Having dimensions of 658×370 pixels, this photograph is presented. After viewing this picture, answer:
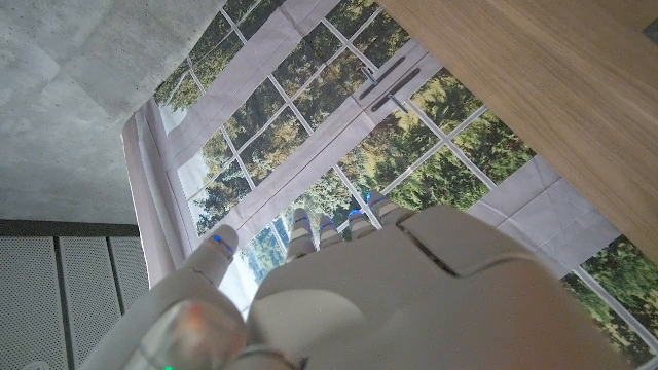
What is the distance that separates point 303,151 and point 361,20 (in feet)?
1.09

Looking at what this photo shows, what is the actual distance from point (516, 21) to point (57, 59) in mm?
1182

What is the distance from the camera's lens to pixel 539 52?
0.29m

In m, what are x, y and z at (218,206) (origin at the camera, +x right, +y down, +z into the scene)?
(-0.279, 0.039, 0.610)

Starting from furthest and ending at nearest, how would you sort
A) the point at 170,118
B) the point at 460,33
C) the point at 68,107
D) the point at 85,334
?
the point at 85,334 → the point at 68,107 → the point at 170,118 → the point at 460,33

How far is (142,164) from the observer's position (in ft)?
2.39

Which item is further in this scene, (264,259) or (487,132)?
(264,259)

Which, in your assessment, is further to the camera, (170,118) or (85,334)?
(85,334)

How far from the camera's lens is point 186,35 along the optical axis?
0.82m

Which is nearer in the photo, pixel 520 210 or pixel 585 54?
pixel 585 54

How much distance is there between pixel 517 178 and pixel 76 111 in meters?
1.37

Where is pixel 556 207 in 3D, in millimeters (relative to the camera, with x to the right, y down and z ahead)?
(387, 26, 382)

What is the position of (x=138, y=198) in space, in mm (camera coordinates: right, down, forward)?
(-558, 24, 692)

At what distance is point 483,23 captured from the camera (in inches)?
13.35

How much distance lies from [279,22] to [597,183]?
2.470 feet

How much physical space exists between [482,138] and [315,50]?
17.16 inches

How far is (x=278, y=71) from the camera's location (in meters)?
0.63

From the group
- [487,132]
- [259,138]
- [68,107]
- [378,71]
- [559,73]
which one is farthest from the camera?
[68,107]

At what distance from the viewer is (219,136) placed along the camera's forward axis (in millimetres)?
660

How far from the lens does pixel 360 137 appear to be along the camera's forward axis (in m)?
0.51

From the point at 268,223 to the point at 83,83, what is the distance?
2.844 feet

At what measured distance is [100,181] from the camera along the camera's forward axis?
114.8 cm

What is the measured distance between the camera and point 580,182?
13.52 inches
